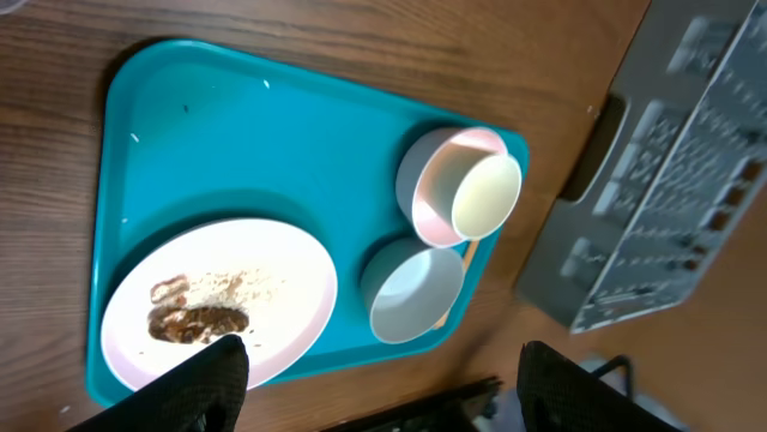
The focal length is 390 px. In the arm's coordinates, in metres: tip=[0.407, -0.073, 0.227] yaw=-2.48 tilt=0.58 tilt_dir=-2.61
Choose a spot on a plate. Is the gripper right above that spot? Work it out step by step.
Plate: at (259, 246)
Going straight down, the gripper lands at: (201, 122)
Error right in the picture ≈ 0.022 m
Error up in the picture ≈ -0.104 m
Picture right, in the arm's axes = (cos(yaw), sin(yaw)) = (cos(-2.48), sin(-2.48)) = (-0.789, -0.614)
Picture up, in the arm's axes = (-sin(yaw), cos(yaw)) = (0.614, -0.789)
Move = error right × picture right + error up × picture up = 0.022 × (-0.789, -0.614) + (-0.104) × (0.614, -0.789) = (-0.081, 0.069) m
New position = tip + move = (0.407, -0.073) + (-0.081, 0.069) = (0.326, -0.004) m
Distance to move = √((-0.081)² + 0.069²) = 0.106 m
Lined up (within 0.02 m)? 0.106 ≥ 0.02, so no
